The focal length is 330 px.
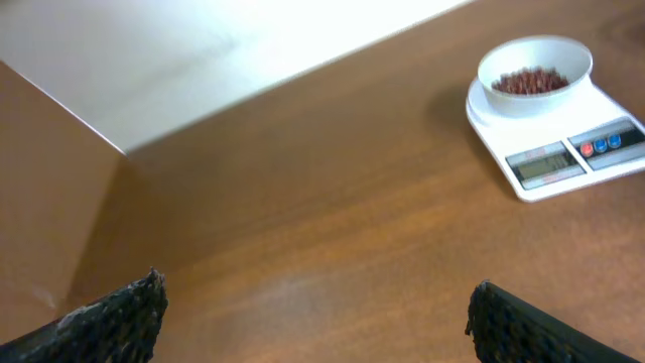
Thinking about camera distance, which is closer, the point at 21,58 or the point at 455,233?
the point at 455,233

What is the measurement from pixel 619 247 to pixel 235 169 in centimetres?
55.9

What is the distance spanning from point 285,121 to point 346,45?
0.24m

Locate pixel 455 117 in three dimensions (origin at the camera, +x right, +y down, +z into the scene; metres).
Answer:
(0.207, -0.102, 0.511)

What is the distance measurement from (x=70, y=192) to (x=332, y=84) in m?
0.59

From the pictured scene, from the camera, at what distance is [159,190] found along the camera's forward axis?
671 mm

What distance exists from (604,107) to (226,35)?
26.00 inches

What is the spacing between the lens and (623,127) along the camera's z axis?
1.249 feet

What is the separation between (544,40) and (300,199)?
40.0 centimetres

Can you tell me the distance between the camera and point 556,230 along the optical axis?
0.36 metres

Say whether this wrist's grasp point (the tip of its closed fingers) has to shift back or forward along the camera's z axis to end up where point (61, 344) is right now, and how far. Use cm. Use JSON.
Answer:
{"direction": "back", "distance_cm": 3.5}

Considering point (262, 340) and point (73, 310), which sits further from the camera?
point (73, 310)

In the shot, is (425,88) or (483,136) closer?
(483,136)

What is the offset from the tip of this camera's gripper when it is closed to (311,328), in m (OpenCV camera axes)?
(-0.012, 0.138, 0.290)

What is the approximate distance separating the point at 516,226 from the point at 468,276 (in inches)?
3.32

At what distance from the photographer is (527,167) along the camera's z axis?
39.4 centimetres

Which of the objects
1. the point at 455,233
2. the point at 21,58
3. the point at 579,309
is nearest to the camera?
the point at 579,309

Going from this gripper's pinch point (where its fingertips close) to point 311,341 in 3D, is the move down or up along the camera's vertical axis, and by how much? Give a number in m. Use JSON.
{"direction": "down", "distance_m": 0.149}

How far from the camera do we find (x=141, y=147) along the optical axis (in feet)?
2.67

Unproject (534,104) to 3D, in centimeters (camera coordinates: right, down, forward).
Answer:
(24.9, -9.2, 38.1)

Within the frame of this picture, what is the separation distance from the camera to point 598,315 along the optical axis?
0.30 m

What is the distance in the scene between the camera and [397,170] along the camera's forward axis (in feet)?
1.59

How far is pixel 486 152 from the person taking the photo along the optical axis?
17.76 inches

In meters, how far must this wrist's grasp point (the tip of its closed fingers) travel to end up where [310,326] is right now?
0.32

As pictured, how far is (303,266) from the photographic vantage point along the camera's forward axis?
44.1 cm

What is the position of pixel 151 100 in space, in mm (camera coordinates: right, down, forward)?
(-401, -192, 761)

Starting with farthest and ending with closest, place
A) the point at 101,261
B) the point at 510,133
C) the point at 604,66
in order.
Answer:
the point at 101,261
the point at 604,66
the point at 510,133
